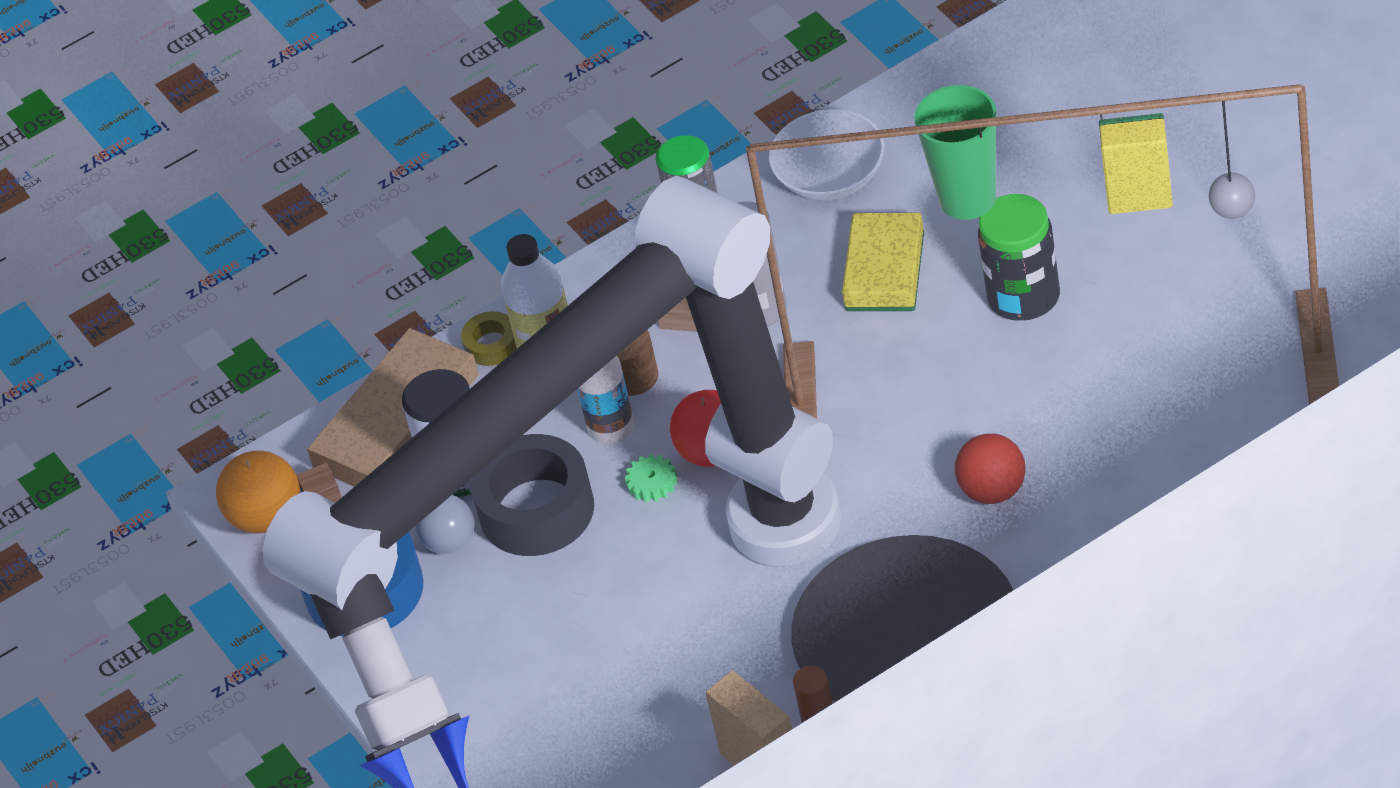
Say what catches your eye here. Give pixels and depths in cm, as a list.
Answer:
- sponge (1135, 163): 422.9 cm

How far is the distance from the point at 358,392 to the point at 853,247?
19.96 inches

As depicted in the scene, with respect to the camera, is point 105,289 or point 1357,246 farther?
point 105,289

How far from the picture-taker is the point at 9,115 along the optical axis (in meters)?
6.222

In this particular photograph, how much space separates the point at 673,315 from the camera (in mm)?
4619

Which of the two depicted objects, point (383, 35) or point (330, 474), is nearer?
point (330, 474)

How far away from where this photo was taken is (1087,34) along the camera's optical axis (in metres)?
4.811

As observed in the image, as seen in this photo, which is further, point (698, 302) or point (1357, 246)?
point (1357, 246)

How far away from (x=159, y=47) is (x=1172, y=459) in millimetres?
2236

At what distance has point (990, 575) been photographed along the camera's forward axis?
14.277 ft

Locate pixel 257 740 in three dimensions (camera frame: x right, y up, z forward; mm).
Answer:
(-517, -405, 5481)

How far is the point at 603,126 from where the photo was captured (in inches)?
238.23

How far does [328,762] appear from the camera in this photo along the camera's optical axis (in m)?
5.446

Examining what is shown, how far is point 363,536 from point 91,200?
209.3cm

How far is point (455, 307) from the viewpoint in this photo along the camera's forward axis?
5.882 metres

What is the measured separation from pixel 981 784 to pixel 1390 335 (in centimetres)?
74.5

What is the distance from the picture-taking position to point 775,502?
437.5 centimetres

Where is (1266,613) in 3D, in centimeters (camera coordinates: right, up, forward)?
(49.6, -19.2, 411.1)
